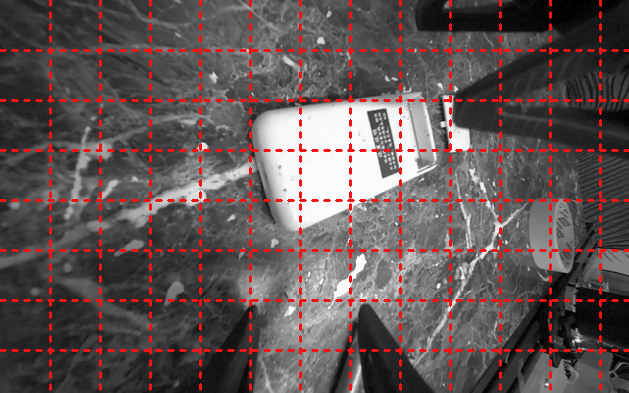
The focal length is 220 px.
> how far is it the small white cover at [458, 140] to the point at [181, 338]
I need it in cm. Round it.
24 cm
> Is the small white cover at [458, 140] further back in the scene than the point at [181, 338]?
yes
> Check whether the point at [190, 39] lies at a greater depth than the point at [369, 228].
no
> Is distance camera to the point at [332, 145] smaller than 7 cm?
no
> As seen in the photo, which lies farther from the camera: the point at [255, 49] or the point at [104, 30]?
the point at [255, 49]
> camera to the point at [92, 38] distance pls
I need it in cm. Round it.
8 cm
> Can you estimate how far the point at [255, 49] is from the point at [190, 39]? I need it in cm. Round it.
3 cm
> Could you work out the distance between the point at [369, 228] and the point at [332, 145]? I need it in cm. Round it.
6 cm
